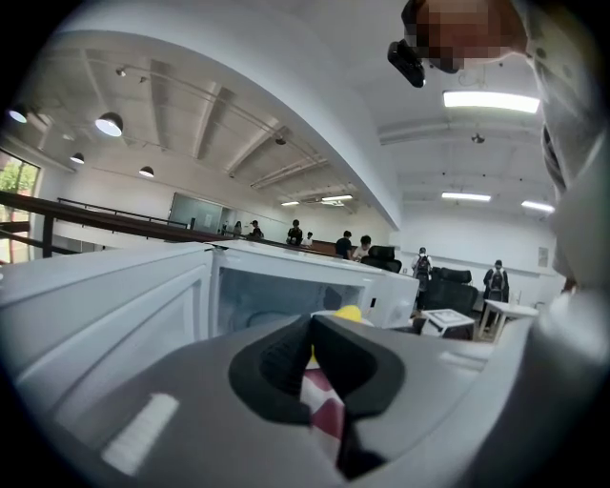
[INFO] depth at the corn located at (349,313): 0.24 m
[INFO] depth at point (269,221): 5.28 m
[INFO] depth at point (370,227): 4.65 m
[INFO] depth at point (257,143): 2.98 m
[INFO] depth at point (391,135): 2.13 m
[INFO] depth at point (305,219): 5.62 m
